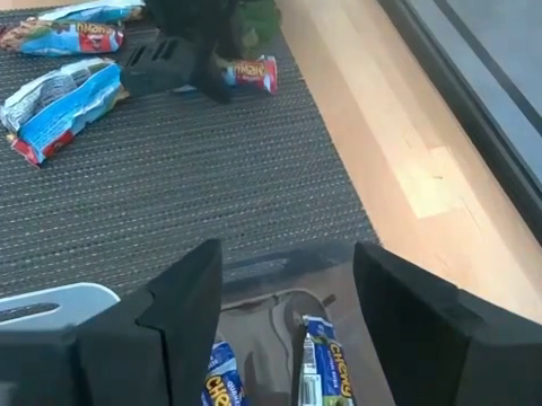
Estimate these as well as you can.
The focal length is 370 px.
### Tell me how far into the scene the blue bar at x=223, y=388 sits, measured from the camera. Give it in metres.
~0.226 metres

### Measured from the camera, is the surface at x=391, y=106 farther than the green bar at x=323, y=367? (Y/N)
Y

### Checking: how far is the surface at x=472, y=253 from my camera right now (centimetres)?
~32.7 centimetres

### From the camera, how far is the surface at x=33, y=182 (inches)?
~11.6 inches

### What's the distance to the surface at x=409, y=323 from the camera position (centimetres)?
~7.9 centimetres

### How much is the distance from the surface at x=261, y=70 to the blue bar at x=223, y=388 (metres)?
~0.279 metres

